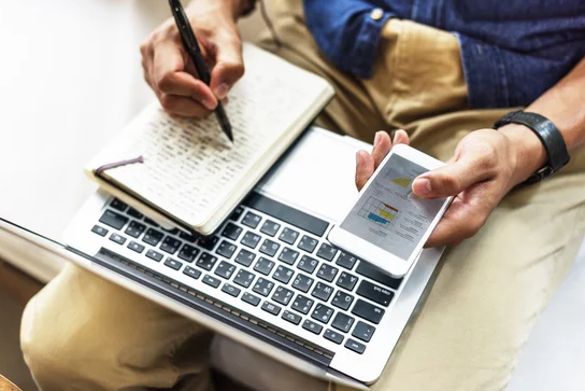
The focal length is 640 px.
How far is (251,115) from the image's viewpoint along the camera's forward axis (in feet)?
2.46

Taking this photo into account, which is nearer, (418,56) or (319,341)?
(319,341)

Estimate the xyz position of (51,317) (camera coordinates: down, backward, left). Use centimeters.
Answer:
(14, -72, 27)

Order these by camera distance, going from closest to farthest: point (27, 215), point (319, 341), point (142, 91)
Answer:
point (319, 341)
point (27, 215)
point (142, 91)

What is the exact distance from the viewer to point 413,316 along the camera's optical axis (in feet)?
2.15

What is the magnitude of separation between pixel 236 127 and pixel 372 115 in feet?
0.70

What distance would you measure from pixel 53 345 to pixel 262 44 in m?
0.50

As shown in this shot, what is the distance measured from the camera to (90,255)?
26.6 inches

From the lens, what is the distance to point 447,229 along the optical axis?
619mm

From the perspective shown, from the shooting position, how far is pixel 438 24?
0.78 m

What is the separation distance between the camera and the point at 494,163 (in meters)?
0.63

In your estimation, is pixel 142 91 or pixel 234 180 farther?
pixel 142 91

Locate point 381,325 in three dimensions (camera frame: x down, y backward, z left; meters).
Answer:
(0.13, -0.63, -0.09)

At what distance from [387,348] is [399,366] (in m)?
0.04

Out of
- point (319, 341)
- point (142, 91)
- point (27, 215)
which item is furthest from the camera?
point (142, 91)

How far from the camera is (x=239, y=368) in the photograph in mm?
831

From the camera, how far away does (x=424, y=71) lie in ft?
2.57

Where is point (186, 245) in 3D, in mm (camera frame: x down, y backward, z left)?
(52, -675, 112)

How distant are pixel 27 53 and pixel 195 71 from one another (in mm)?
299

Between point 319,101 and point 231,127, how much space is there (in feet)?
0.37

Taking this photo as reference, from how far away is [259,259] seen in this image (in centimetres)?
67

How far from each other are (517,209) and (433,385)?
0.22 metres

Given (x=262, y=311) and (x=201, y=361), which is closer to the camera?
(x=262, y=311)
